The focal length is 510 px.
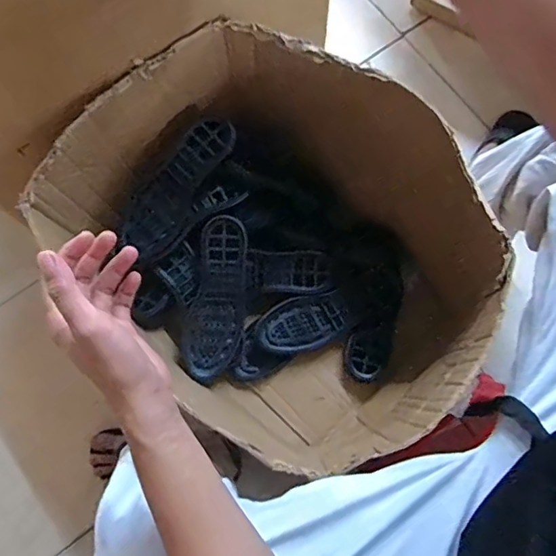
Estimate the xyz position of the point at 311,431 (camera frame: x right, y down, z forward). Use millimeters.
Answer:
(55, 253, 835)

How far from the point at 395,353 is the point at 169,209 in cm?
43.3

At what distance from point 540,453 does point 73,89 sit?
0.67 metres

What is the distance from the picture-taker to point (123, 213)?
0.76 m

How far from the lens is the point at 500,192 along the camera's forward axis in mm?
661

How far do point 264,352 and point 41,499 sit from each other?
1.467ft

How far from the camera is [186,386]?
0.76 metres

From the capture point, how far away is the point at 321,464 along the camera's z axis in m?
0.72

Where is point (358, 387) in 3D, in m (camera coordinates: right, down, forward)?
(0.135, 0.183, 0.848)

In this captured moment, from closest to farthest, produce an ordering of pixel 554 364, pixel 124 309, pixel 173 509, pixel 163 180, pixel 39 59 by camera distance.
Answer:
1. pixel 173 509
2. pixel 124 309
3. pixel 554 364
4. pixel 39 59
5. pixel 163 180

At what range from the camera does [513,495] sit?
46.5 cm

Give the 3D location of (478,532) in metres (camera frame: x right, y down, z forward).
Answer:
(0.183, 0.232, 0.461)

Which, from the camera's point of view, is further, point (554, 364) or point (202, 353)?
point (202, 353)

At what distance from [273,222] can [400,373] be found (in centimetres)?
32.1

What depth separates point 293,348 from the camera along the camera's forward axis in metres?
0.84

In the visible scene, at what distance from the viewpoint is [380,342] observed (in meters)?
0.85

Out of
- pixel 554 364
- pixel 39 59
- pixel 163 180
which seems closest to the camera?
pixel 554 364

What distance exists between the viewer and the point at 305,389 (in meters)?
0.84

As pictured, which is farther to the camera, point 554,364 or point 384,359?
point 384,359

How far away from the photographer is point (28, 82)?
2.030ft

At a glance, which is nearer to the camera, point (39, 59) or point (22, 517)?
point (39, 59)

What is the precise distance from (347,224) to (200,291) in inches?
10.25

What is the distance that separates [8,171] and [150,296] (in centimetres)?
26.8
